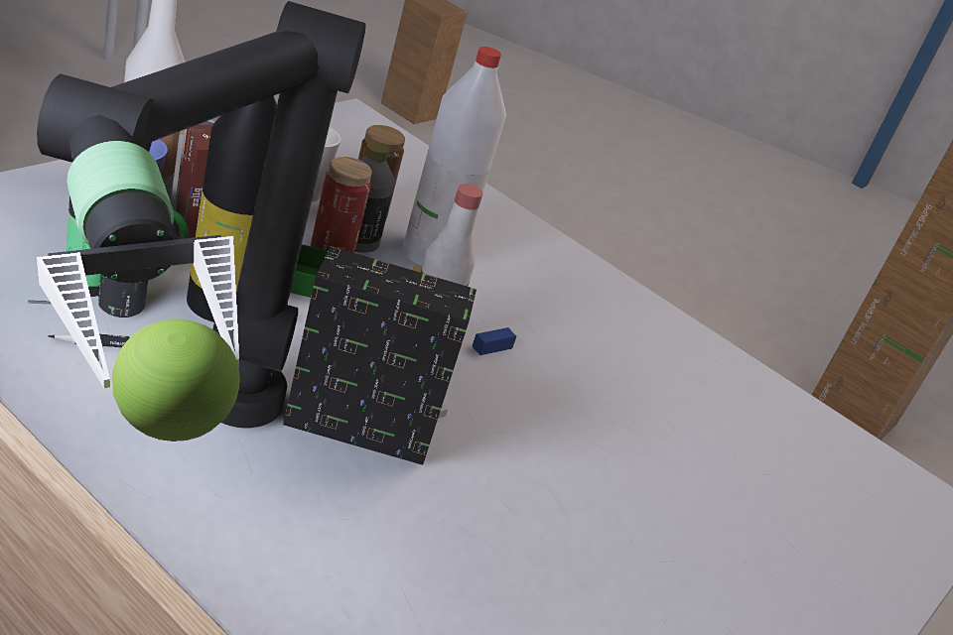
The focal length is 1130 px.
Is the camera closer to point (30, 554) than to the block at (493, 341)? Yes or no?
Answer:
Yes.
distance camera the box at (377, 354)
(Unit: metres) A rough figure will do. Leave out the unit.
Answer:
1.2
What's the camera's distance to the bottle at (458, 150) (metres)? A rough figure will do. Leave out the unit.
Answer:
1.5
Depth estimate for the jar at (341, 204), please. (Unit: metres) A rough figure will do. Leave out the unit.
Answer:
1.4
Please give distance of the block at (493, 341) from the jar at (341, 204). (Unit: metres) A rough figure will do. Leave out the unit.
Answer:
0.3
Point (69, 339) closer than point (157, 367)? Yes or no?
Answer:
No.
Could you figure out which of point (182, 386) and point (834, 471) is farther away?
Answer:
point (834, 471)
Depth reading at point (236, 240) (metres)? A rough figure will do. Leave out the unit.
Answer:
1.3
